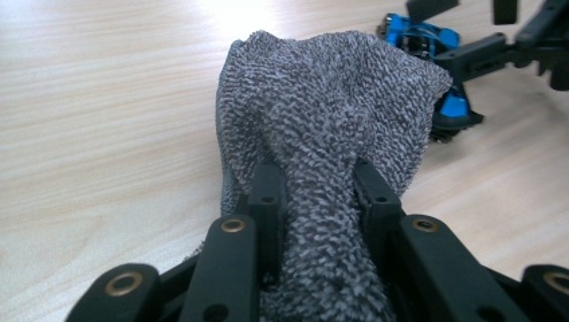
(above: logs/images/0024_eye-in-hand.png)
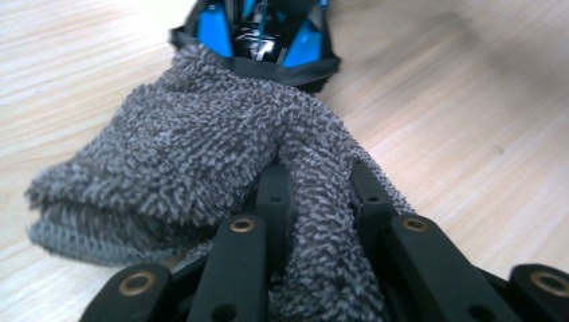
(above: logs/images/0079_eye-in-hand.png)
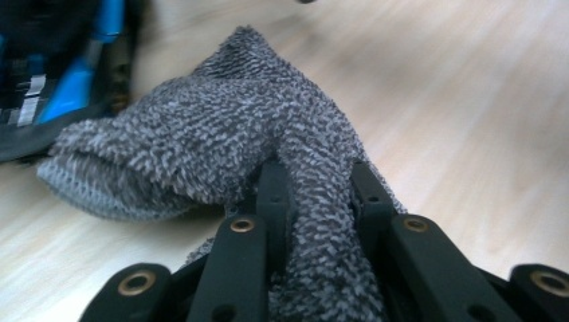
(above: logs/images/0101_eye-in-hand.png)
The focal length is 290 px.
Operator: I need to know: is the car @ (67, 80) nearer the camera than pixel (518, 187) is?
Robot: Yes
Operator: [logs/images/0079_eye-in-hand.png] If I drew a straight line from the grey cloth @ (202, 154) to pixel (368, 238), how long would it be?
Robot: 4.8 cm
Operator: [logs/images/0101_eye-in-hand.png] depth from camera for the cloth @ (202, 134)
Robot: 7.9 cm
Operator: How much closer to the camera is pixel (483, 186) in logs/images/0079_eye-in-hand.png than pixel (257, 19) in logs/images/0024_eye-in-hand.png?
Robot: 11.7 cm
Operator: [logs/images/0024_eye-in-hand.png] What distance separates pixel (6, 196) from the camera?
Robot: 15.2 cm
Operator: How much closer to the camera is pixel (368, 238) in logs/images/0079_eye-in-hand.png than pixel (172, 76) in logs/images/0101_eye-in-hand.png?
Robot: 7.8 cm
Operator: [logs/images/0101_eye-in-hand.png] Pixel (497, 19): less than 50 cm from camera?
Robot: Yes
